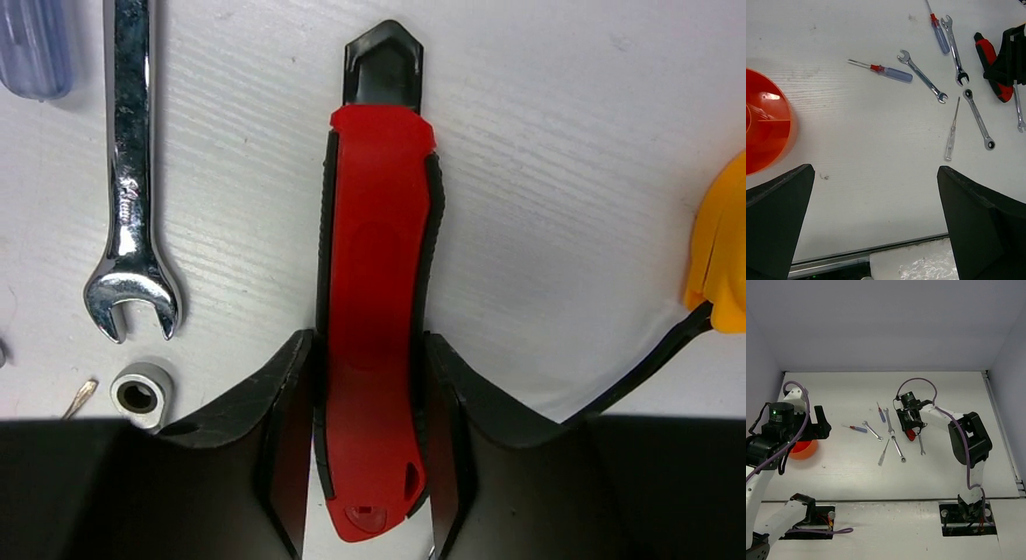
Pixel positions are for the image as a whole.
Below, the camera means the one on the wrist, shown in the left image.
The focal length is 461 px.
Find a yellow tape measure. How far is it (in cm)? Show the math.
Pixel: (721, 234)
Edges: (714, 180), (714, 328)
Span in the image = 328 − 180 = 148 px
Physical span ≈ 4.2 cm
Distance from the camera = focal length × physical span ÷ span in the image = 461 × 4.2 ÷ 148 = 13.1 cm
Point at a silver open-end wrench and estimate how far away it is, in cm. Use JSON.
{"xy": [129, 175], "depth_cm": 12.7}
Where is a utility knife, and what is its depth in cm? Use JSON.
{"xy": [373, 293], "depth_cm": 12.5}
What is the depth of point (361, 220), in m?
0.119
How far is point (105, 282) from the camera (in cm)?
13.8
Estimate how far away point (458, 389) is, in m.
0.094
